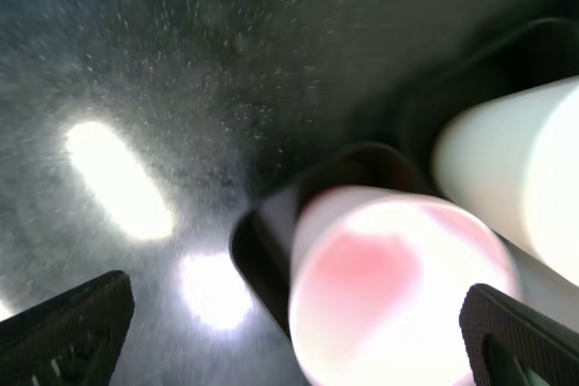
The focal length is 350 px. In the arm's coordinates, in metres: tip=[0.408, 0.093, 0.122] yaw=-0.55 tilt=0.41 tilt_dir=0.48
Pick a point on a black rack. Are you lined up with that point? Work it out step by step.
Black rack: pixel (260, 241)
Going straight down, the gripper lands at: (252, 239)
Error right in the picture ≈ 0.004 m
Error up in the picture ≈ -0.002 m
Picture right, in the arm's axes = (cos(yaw), sin(yaw)) = (cos(-0.55), sin(-0.55)) = (0.853, -0.523)
Picture up, in the arm's axes = (-sin(yaw), cos(yaw)) = (0.523, 0.853)
Move = error right × picture right + error up × picture up = 0.004 × (0.853, -0.523) + (-0.002) × (0.523, 0.853) = (0.002, -0.004) m
Target = tip + move = (0.408, 0.093) + (0.002, -0.004) = (0.410, 0.089) m
Length of the move = √(0.002² + (-0.004)²) = 0.004 m
Lined up (within 0.02 m)? 0.004 < 0.02, so yes
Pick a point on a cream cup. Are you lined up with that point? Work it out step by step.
Cream cup: pixel (544, 161)
Going straight down, the gripper lands at: (252, 239)
Error right in the picture ≈ 0.091 m
Error up in the picture ≈ 0.044 m
Picture right, in the arm's axes = (cos(yaw), sin(yaw)) = (cos(-0.55), sin(-0.55)) = (0.853, -0.523)
Picture up, in the arm's axes = (-sin(yaw), cos(yaw)) = (0.523, 0.853)
Move = error right × picture right + error up × picture up = 0.091 × (0.853, -0.523) + 0.044 × (0.523, 0.853) = (0.101, -0.010) m
Target = tip + move = (0.408, 0.093) + (0.101, -0.010) = (0.509, 0.083) m
Length of the move = √(0.101² + (-0.010)²) = 0.101 m
Lined up (within 0.02 m)? 0.101 ≥ 0.02, so no
